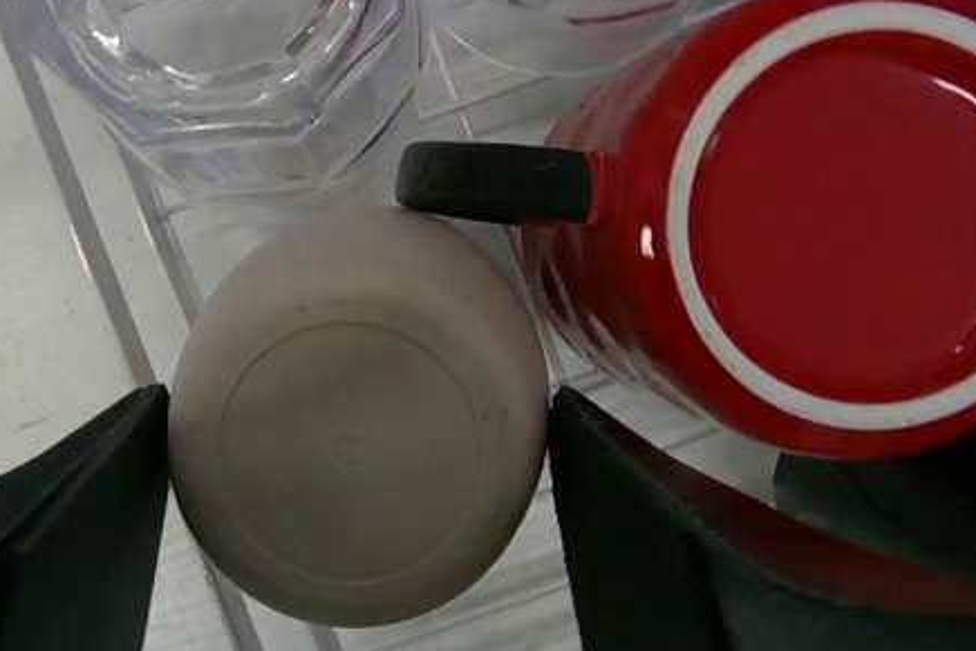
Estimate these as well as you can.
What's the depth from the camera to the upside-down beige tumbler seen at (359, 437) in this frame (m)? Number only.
0.128
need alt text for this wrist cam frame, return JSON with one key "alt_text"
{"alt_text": "Wrist camera view of dark gripper fingers on either side of an upturned cup, with other drinkware nearby on a clear rack."}
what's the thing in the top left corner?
It's a clear, faceted piece of drinkware, seen from its base.
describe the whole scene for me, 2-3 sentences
Close-up of upside-down drinkware on what looks like a clear plastic rack over a whitish surface. A greyish-beige cup sits between two dark gripper fingers, with a red mug with a black handle to its right. Clear, faceted drinkware is at the top left, and part of another clear piece shows at the top.
